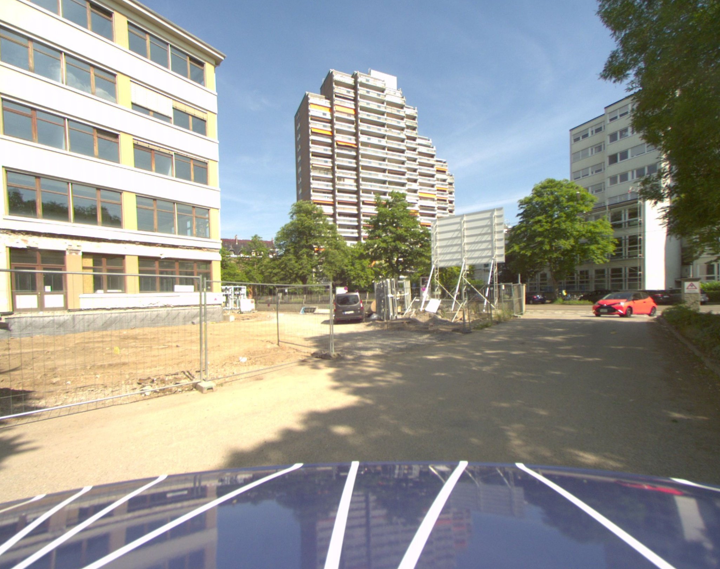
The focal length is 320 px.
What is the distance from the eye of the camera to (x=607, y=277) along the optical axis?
4060 cm

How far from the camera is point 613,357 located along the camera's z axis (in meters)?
7.86

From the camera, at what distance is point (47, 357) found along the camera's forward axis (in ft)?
31.0

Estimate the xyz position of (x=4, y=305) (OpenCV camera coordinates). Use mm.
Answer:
(-18660, 1149, 16501)

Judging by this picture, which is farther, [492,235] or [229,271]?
[229,271]

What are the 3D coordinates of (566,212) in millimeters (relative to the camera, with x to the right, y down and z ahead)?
(21145, -7300, 33616)

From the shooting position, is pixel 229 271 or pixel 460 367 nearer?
pixel 460 367

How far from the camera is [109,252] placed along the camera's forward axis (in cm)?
2016

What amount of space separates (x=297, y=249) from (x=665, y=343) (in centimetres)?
3225

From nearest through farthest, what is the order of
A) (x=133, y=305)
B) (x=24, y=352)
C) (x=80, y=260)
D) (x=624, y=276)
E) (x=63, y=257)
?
(x=24, y=352), (x=80, y=260), (x=133, y=305), (x=63, y=257), (x=624, y=276)

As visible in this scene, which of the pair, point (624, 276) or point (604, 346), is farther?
point (624, 276)

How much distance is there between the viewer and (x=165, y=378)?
22.9 feet

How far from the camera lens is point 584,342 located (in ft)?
33.8

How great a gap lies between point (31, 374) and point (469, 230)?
21.8 m

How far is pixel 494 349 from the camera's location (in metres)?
9.78

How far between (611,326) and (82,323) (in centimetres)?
2805

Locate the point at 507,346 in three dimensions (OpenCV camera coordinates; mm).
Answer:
(4774, 2018, 10356)

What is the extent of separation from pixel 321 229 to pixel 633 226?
1434 inches

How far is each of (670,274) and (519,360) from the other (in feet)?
150

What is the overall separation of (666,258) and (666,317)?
34899mm

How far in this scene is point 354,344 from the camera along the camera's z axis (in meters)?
11.6

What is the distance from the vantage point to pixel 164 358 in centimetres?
925

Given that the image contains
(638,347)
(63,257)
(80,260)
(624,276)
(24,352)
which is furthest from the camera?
(624,276)
